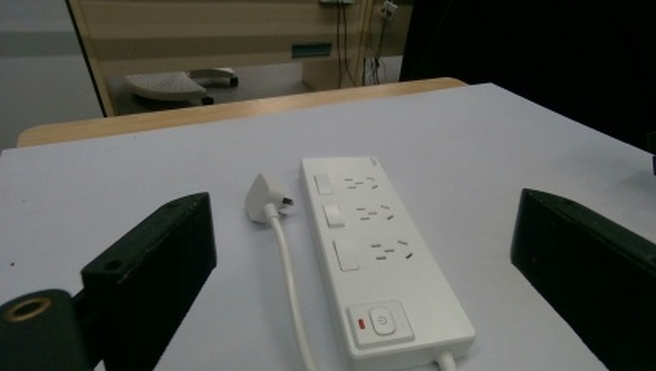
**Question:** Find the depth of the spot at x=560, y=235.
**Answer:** roughly 3.1 inches

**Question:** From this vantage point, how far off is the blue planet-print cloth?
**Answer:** not found

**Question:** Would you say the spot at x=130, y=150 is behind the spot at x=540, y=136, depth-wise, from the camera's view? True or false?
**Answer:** false

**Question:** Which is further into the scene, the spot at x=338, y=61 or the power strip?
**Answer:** the spot at x=338, y=61

